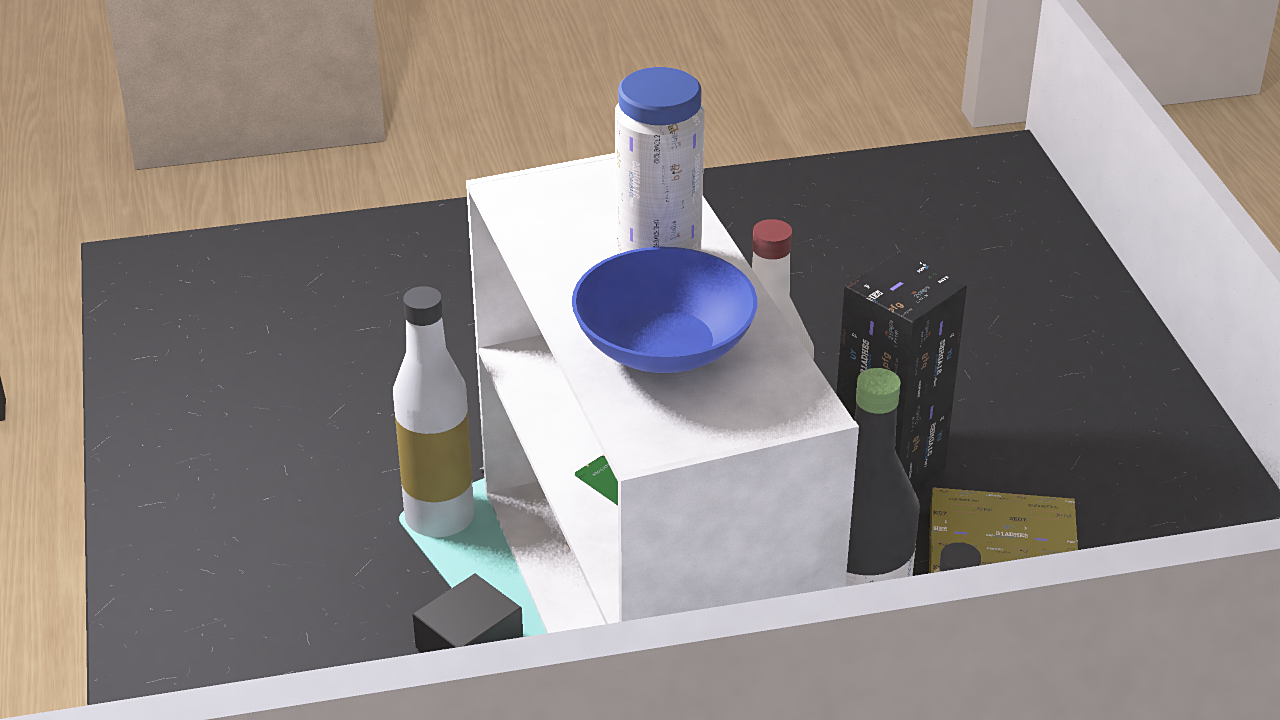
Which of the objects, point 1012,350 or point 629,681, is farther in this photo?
point 1012,350

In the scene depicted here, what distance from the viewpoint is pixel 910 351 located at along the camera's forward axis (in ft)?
5.556

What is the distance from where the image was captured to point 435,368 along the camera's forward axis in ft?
5.485

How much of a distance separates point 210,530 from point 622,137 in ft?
1.889

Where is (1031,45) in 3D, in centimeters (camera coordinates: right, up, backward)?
(63.2, 50.7, -335.0)

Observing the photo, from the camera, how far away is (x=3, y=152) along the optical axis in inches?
132.70

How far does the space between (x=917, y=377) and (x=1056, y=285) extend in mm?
391

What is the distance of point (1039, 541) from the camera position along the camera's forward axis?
1.728m

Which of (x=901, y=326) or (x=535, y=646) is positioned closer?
(x=535, y=646)

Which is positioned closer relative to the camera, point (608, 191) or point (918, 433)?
point (608, 191)

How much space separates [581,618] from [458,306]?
1.489 ft

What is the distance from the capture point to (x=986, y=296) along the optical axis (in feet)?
6.701

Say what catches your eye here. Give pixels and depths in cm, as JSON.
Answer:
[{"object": "bottle", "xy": [432, 424], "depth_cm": 169.0}, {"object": "jar", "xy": [659, 160], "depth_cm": 143.0}]

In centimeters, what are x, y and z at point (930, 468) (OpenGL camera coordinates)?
(25.4, -9.5, -181.6)

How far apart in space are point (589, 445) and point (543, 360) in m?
0.114

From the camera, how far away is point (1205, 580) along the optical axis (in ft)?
3.334

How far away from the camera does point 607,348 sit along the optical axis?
1.388 metres

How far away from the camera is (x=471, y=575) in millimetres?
1674
